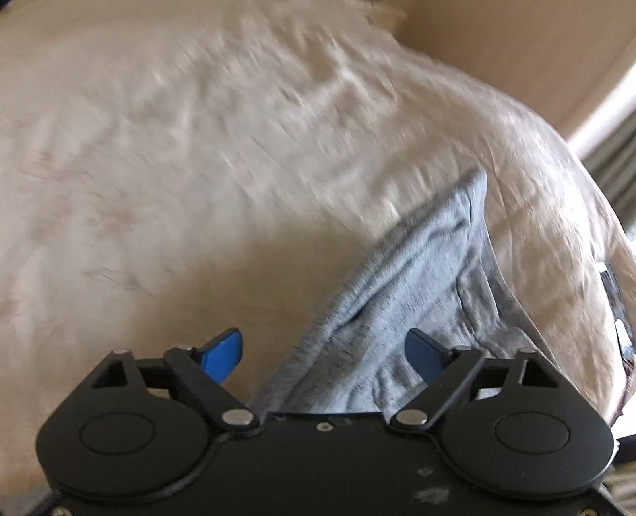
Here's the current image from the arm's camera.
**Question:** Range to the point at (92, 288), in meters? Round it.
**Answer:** Its depth is about 0.17m.

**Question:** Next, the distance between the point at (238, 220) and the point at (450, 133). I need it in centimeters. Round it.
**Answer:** Straight line: 32cm.

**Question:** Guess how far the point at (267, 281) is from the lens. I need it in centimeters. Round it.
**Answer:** Its depth is about 22cm.

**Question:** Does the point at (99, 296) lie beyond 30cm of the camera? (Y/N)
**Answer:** N

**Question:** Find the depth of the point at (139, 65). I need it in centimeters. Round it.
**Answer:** About 30cm.

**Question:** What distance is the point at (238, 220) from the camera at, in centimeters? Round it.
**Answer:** 22cm, roughly.

